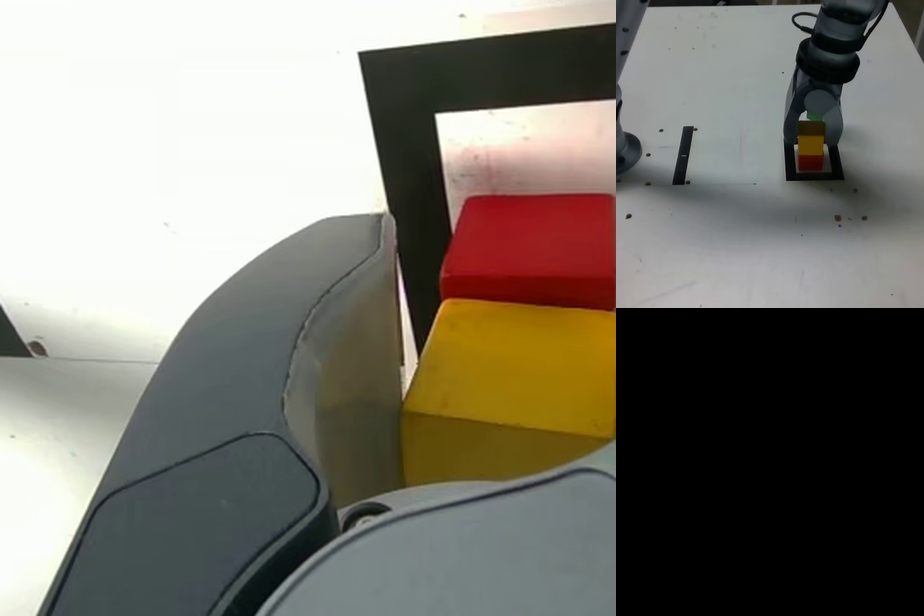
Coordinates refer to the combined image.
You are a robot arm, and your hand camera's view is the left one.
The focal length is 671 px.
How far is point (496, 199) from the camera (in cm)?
18.4
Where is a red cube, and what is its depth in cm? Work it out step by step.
Pixel: (533, 252)
Opposite edges: (447, 252), (615, 252)
Apparent span = 615 - 447 = 168 px
True span ≈ 4.0 cm
Distance = focal length · true span / apparent span = 671 · 4.0 / 168 = 16.0 cm
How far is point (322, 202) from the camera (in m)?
0.20
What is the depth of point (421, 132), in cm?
18.1
